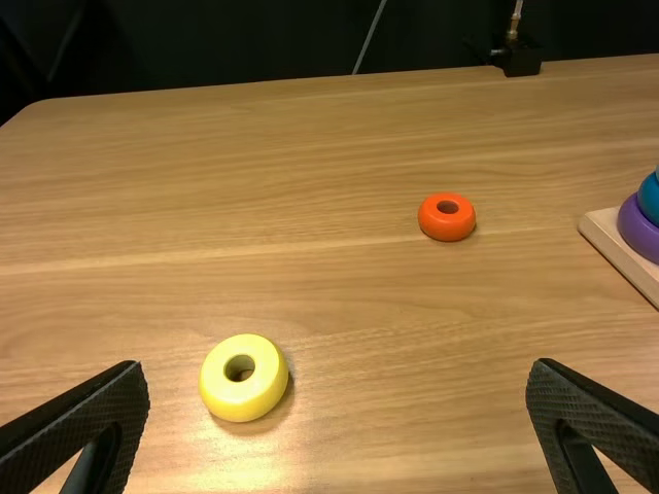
The camera's distance to point (313,219) comes out to 33.8 cm.
Straight-line distance, point (267,166) to point (286,61): 30.5 cm.
Judging by eye, point (12,359) is 25.2 cm from the camera.
distance from point (177,159) to point (459,41) is roughly 47.9 cm
Measured from the camera, point (267,166) is 40.4 cm away.
Between point (313,219) and point (244,359), the distance is 14.7 cm.
Judging by eye, point (459,41) is 63.2 cm from the camera.
